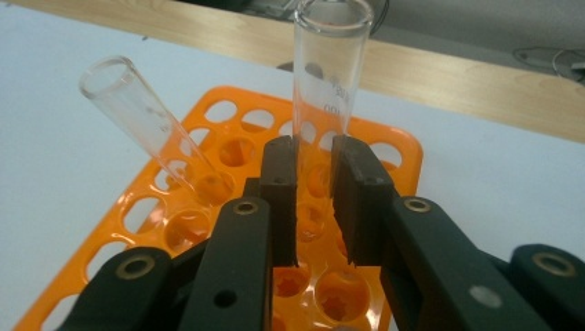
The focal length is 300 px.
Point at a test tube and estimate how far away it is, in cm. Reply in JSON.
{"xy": [115, 86], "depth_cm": 7.8}
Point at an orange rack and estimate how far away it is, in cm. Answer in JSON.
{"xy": [327, 291], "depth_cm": 11.2}
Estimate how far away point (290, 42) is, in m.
0.319
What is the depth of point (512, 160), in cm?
20.1
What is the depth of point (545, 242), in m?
0.169
